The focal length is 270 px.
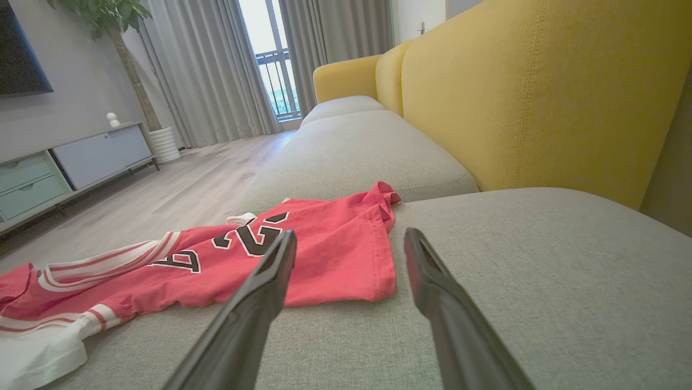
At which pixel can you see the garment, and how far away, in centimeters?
(324, 255), 26.3 centimeters

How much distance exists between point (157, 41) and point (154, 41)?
4.0cm

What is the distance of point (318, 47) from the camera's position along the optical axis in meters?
3.137

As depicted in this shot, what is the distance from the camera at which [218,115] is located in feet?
11.411

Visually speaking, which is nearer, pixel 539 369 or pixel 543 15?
pixel 539 369

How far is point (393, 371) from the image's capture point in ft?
0.568

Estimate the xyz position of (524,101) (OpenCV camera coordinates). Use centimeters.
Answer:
(30.4, -19.6, 44.6)

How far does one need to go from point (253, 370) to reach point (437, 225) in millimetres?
294

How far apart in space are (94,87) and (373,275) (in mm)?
3514

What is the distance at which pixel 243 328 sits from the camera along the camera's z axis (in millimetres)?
68

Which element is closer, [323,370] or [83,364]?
[323,370]

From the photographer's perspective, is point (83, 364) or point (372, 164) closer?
point (83, 364)

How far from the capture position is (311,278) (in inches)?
9.91

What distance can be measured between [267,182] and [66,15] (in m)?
3.272

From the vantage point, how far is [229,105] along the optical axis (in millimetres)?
3426

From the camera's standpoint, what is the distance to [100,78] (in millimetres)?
2495

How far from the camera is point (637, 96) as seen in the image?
411 mm

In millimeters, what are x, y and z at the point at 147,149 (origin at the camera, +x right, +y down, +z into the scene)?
(-1934, -650, 2552)
